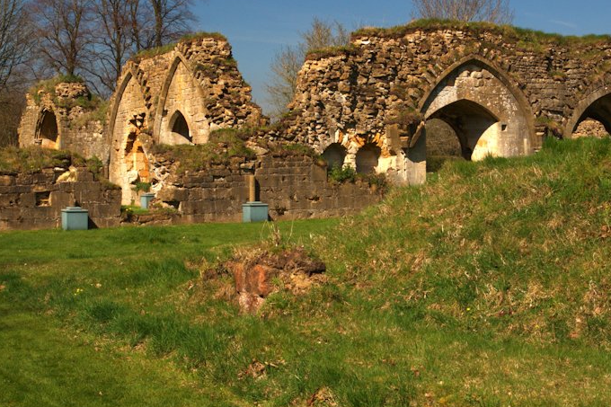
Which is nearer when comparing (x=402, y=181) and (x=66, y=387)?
(x=66, y=387)

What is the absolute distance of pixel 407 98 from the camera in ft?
65.7

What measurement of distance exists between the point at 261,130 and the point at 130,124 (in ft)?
27.5

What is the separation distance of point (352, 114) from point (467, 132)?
4.69 m

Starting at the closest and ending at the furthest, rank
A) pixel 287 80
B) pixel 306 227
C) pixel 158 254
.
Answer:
pixel 158 254 → pixel 306 227 → pixel 287 80

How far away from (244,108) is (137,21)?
25.0 meters

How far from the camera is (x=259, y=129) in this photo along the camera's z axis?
18667 millimetres

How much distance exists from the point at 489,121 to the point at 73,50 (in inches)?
1099

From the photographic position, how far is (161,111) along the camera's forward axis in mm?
23143

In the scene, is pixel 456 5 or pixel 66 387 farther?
pixel 456 5

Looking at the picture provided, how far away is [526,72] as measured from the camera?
69.3ft

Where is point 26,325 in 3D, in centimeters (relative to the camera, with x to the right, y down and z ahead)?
(-274, 120, 750)

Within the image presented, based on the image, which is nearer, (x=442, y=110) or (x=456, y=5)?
(x=442, y=110)

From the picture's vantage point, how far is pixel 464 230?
24.8ft

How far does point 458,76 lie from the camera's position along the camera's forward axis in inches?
816

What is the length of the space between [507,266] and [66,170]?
12086 mm

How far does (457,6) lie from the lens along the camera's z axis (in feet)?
136

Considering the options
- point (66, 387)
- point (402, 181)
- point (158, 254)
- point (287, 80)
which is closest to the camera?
point (66, 387)

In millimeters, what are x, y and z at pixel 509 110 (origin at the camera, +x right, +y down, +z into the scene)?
(5679, -2584, 21244)

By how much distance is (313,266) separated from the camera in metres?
7.18

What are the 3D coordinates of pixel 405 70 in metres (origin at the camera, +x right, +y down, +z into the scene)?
(2.65, -3.52, 20.10)

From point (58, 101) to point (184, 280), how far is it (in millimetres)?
21676

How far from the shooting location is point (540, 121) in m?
21.2
